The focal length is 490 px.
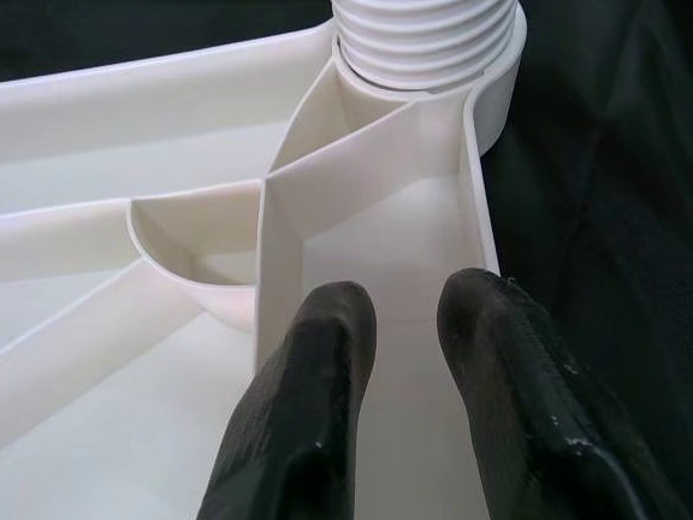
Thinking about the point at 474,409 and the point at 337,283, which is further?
the point at 337,283

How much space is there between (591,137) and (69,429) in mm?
199

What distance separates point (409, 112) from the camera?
0.14 metres

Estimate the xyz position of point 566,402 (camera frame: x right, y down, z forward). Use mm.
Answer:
(26, 17, 57)

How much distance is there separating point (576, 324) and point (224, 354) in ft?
0.36

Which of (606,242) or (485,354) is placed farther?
(606,242)

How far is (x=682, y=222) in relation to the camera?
0.466ft

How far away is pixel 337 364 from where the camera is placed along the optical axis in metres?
0.07

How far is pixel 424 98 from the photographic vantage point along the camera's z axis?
13.9 centimetres

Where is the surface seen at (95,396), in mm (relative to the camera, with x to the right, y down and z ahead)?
(-85, 46, 169)

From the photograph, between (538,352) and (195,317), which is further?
(195,317)

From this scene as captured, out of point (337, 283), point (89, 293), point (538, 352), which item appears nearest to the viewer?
point (538, 352)

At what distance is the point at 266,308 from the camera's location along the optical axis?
0.14 m

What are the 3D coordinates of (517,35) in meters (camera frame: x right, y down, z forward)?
(0.050, -0.066, 0.141)

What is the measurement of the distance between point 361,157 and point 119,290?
0.282 ft

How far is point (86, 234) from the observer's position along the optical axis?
16.2 cm

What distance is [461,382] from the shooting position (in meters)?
0.09

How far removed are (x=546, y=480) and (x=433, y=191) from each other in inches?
4.75

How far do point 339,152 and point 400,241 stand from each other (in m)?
0.04

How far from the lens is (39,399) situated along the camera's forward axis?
16.6 centimetres

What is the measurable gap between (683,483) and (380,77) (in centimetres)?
12.9

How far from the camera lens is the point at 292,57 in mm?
175

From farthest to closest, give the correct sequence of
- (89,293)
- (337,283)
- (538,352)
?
(89,293) > (337,283) > (538,352)
